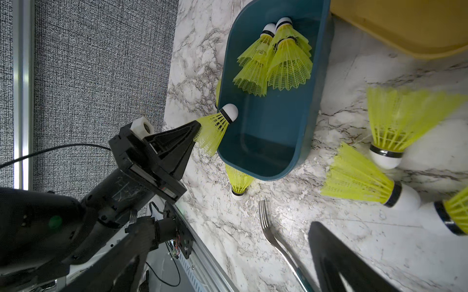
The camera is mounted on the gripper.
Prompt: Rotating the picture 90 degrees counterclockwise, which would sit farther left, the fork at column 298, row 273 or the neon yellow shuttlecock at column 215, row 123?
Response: The neon yellow shuttlecock.

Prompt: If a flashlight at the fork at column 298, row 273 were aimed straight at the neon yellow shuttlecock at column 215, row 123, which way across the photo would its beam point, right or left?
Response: Left.

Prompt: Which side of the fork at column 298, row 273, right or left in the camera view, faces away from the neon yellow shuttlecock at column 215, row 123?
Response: Right.

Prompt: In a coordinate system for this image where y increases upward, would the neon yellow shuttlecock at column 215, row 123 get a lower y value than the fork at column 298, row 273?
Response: No.

